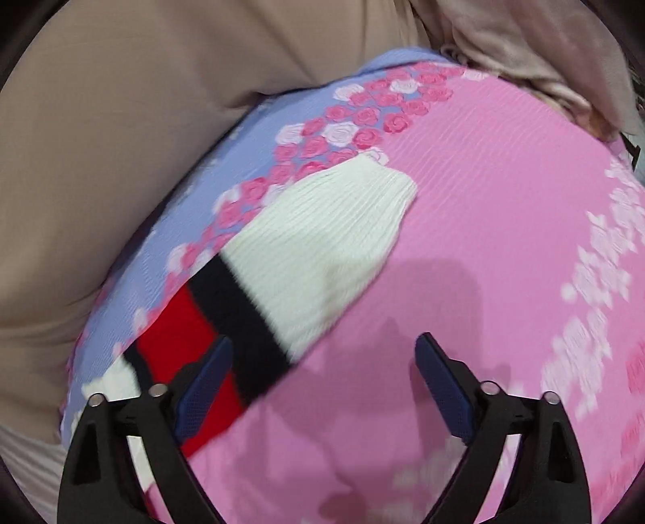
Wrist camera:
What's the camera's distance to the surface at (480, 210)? 3.9 in
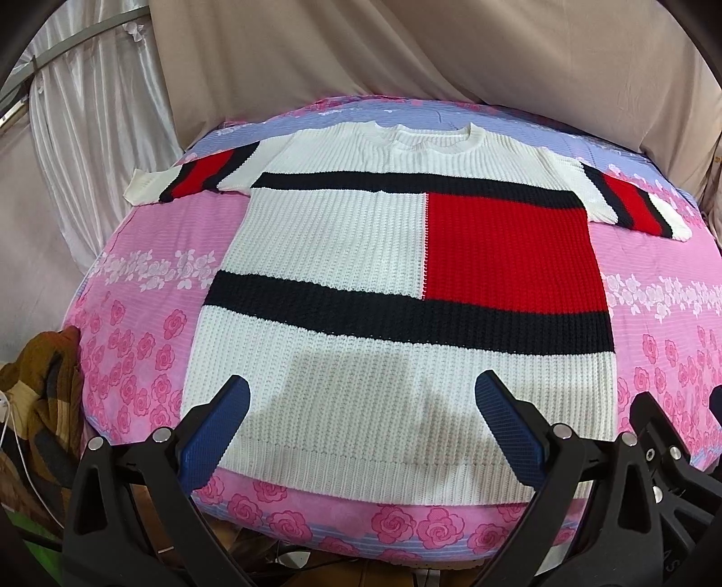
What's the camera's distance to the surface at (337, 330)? 8.9 in
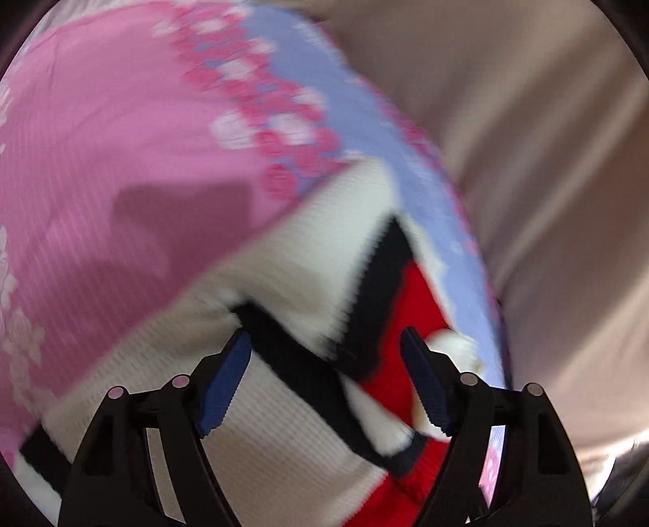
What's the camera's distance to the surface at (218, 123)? 6.6 in
